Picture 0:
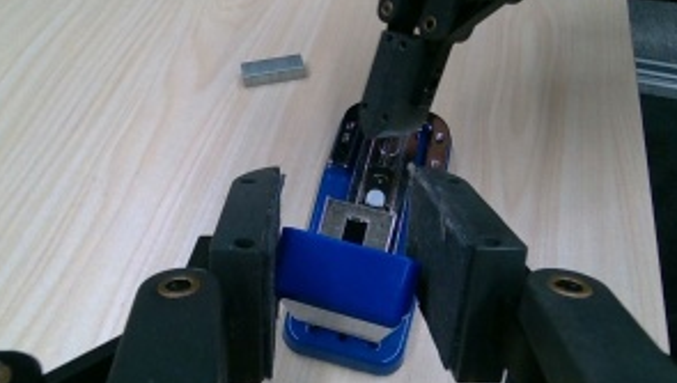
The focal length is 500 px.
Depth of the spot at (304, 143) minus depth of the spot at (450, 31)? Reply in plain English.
Around 9.2 cm deeper.
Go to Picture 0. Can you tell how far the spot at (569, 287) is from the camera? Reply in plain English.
The depth is 7.2 cm.
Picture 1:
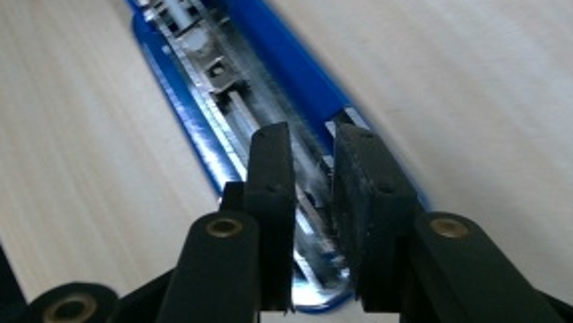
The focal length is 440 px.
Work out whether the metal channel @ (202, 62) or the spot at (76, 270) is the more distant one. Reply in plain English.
The spot at (76, 270) lies farther out.
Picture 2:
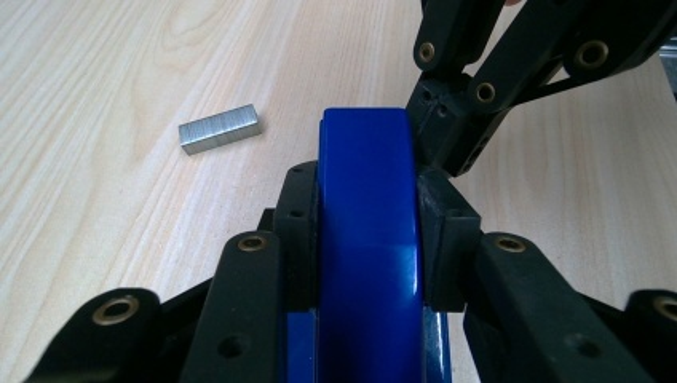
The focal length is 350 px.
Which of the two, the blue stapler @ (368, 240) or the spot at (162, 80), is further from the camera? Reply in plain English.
The spot at (162, 80) is further away.
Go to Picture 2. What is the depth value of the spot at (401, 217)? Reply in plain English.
7.1 cm or so.
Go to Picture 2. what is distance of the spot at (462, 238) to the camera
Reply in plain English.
Depth: 6.3 cm.
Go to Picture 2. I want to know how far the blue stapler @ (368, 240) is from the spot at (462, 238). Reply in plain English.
Around 1.8 cm, point to point.
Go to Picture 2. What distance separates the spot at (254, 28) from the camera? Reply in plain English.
I'd estimate 20.1 cm.
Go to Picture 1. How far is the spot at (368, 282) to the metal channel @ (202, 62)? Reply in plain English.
Looks like 8.6 cm.
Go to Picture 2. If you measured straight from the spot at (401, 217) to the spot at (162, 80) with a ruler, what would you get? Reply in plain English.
17.1 cm or so.
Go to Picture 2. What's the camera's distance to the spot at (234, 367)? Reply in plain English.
Roughly 4.0 cm from the viewpoint.
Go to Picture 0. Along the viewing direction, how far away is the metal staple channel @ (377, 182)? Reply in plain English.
About 22.9 cm from the camera.
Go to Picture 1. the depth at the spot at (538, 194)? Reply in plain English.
The spot at (538, 194) sits about 13.7 cm away.
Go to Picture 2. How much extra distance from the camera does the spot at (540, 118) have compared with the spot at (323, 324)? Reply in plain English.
9.2 cm farther.
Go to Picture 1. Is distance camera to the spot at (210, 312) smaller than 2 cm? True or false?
false
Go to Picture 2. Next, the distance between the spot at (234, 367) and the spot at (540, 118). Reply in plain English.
I get 16.6 cm.
